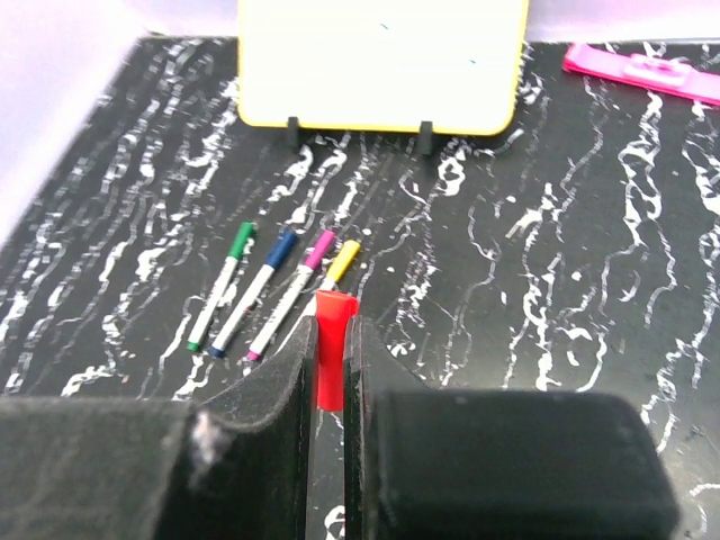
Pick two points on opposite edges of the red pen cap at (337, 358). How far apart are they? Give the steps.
Physical span ≈ 4.2 cm
Edges: (337, 293), (337, 411)
Span in pixels = 411 - 293 = 118 px
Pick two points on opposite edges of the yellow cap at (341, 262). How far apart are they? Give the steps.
Physical span ≈ 4.1 cm
Edges: (332, 278), (354, 240)
Span in pixels = √((354 - 332)² + (278 - 240)²) = 44 px
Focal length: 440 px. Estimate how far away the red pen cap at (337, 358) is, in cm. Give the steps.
Distance = focal length × physical span / span in pixels = 440 × 4.2 / 118 = 15.7 cm
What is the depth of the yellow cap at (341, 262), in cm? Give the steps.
Distance = focal length × physical span / span in pixels = 440 × 4.1 / 44 = 41.0 cm
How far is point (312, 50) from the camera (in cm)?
45.7
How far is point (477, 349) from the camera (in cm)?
35.4
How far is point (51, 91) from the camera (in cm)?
63.0
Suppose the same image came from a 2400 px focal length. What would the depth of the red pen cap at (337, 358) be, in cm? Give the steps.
Distance = focal length × physical span / span in pixels = 2400 × 4.2 / 118 = 85.4 cm
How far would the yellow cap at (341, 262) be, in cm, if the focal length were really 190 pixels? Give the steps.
Distance = focal length × physical span / span in pixels = 190 × 4.1 / 44 = 17.7 cm
